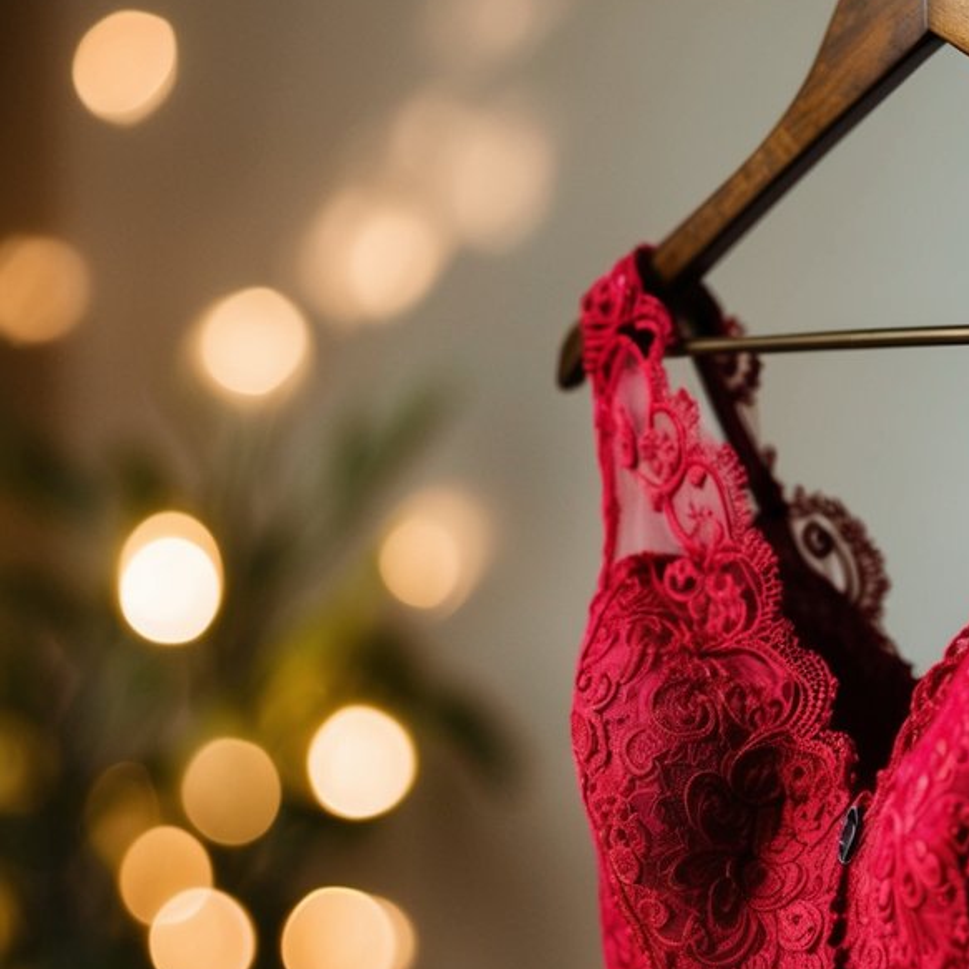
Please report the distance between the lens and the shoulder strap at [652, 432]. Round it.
I'd say 133 cm.
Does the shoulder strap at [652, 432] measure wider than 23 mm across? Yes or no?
Yes
